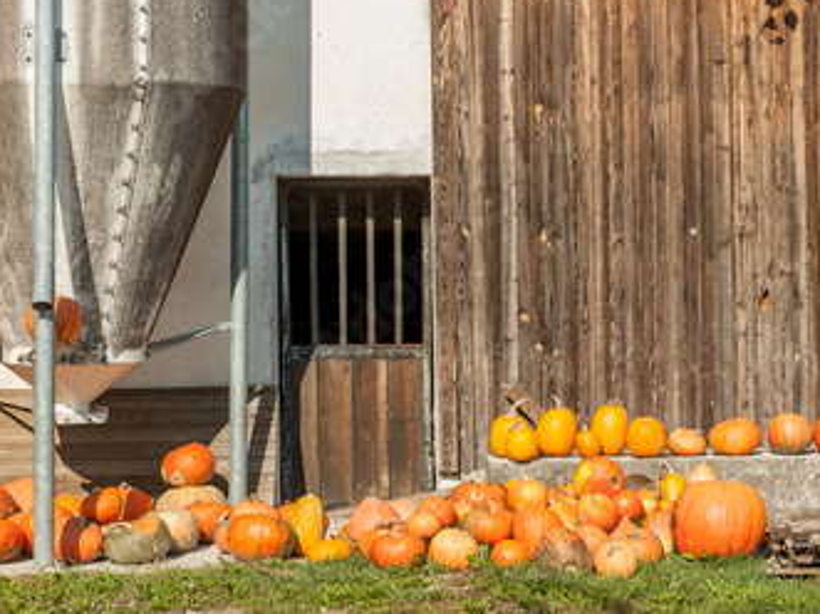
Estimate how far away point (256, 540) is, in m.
7.277
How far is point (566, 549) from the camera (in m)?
6.910
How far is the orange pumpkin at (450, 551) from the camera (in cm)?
704.7
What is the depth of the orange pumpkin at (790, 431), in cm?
821.1
